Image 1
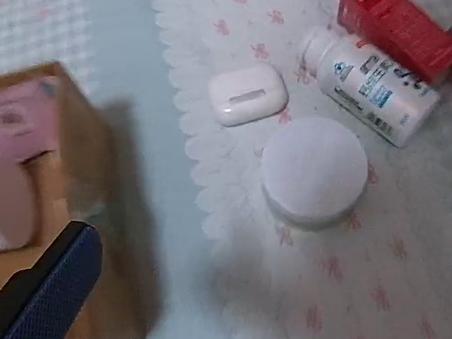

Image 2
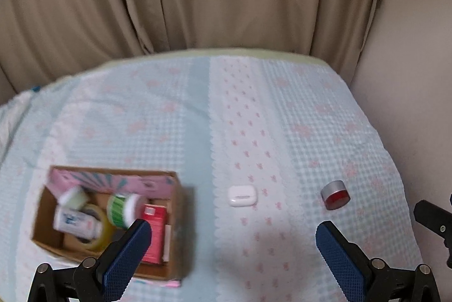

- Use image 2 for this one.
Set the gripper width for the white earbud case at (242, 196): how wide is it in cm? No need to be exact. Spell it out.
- Six centimetres
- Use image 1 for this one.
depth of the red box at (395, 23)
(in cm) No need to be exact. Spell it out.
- Thirty centimetres
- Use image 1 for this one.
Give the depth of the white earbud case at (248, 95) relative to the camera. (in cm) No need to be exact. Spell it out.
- Thirty centimetres
